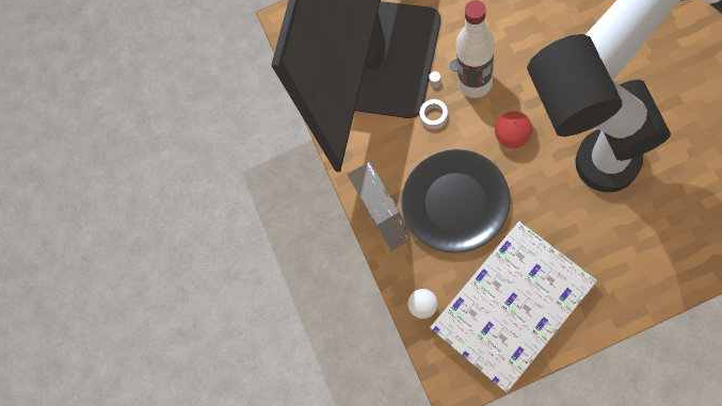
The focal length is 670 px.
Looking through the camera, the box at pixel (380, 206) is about 38.1in away.
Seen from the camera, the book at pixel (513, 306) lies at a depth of 41.0in.
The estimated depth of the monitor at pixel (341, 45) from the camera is 36.2in.
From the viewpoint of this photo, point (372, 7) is 41.5in away.
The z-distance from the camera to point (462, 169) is 44.8in.
